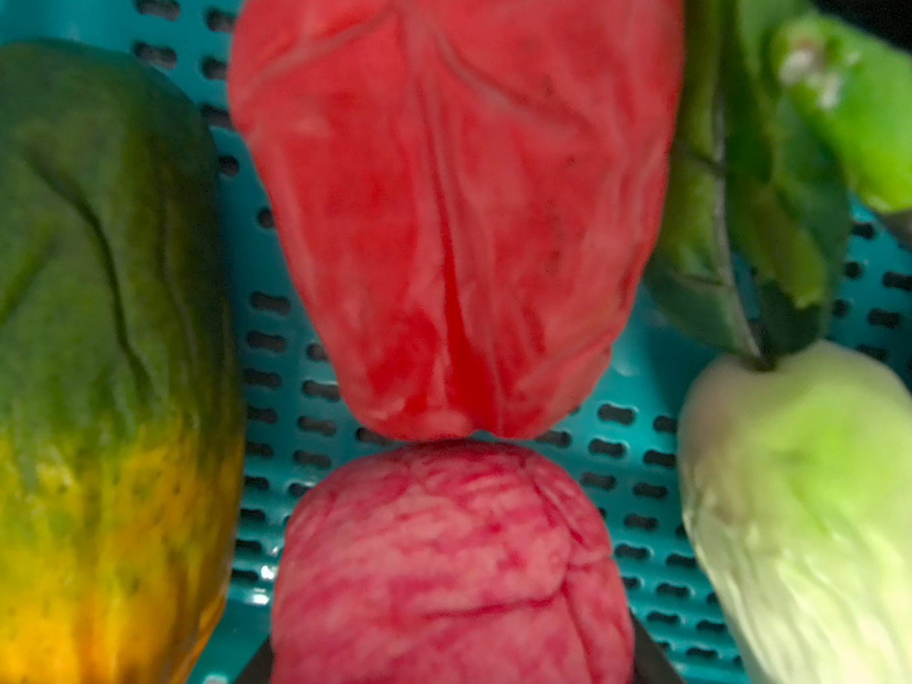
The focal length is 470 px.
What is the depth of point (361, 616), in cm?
6.6
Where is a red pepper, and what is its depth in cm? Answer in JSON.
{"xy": [454, 100], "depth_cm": 5.5}
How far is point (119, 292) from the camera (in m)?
0.077
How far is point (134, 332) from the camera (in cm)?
7.7
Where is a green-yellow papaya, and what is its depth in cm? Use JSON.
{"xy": [70, 334], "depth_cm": 7.3}
